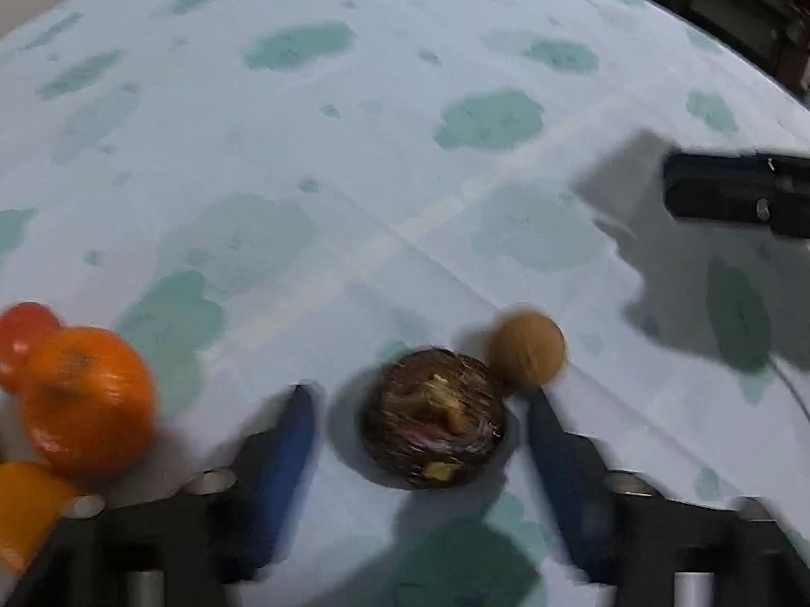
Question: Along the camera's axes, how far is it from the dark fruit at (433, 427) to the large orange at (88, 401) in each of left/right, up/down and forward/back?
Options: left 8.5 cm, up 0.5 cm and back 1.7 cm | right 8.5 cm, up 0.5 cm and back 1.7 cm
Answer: left 8.5 cm, up 0.5 cm and back 1.7 cm

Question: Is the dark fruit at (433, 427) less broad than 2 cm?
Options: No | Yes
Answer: No

